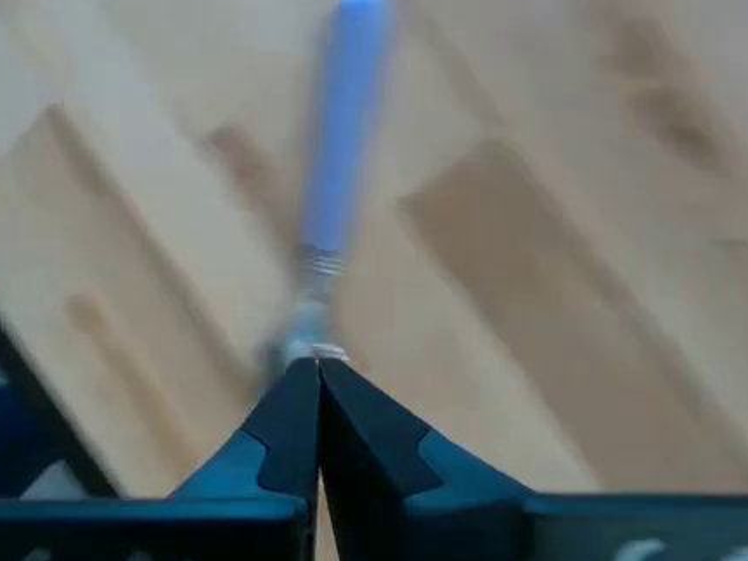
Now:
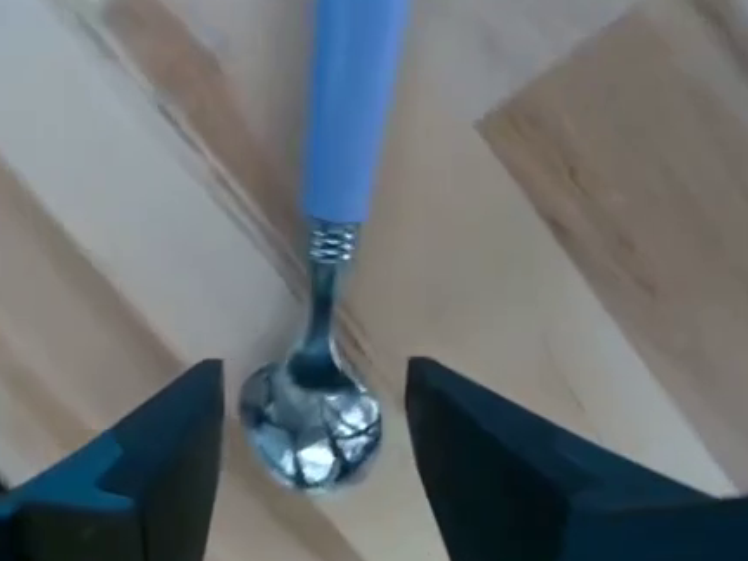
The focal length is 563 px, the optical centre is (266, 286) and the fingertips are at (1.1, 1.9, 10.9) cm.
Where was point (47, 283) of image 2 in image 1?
[146, 287]
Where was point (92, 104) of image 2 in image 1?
[197, 185]
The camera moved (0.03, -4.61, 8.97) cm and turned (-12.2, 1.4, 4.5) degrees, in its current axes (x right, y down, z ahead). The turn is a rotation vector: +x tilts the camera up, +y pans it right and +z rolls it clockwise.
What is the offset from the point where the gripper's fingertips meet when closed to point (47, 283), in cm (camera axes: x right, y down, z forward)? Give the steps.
Same point in image 1: (146, 287)
Lens distortion: small
Corrected for the turn = (146, 287) rotated by (12.2, -1.4, -4.5) degrees = (124, 175)
Parallax in y = 175 − 283 = -108 px
Pixels from centre = 175 − 286 = -111 px
Depth = (focal length × move down − pixels from centre × move ahead) ÷ parallax = (563 × (-4.61) − (-111) × 8.97) ÷ (-108) = (-2595.43 − (-995.67)) ÷ (-108) = -1599.76 ÷ (-108) = 14.8 cm
Right of the camera = (x − centre x) × depth ÷ focal length = (47 − 266) × 14.8 ÷ 563 = -5.8 cm
Down from the camera = (y − centre y) × depth ÷ focal length = (283 − 286) × 14.8 ÷ 563 = -0.1 cm
From the fingertips = (right, down, depth) − fingertips = (-5.8, -0.1, 14.8) − (1.1, 1.9, 10.9) = (-6.9, -2.0, 3.9) cm
Between the fingers? no
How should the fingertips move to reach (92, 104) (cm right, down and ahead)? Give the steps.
Same point in image 1: (197, 185)
Lens distortion: small
Corrected for the turn = (197, 185) rotated by (12.2, -1.4, -4.5) degrees = (165, 61)
Parallax in x = 165 − 92 = 73 px
Pixels from centre = 165 − 266 = -101 px
Depth = (focal length × move right − pixels from centre × move ahead) ÷ parallax = (563 × 0.03 − (-101) × 8.97) ÷ 73 = (16.89 − (-905.97)) ÷ 73 = 922.86 ÷ 73 = 12.6 cm
Right of the camera = (x − centre x) × depth ÷ focal length = (92 − 266) × 12.6 ÷ 563 = -3.9 cm
Down from the camera = (y − centre y) × depth ÷ focal length = (104 − 286) × 12.6 ÷ 563 = -4.1 cm
From the fingertips = (right, down, depth) − fingertips = (-3.9, -4.1, 12.6) − (1.1, 1.9, 10.9) = (-5.0, -6.0, 1.7) cm
Between the fingers? no
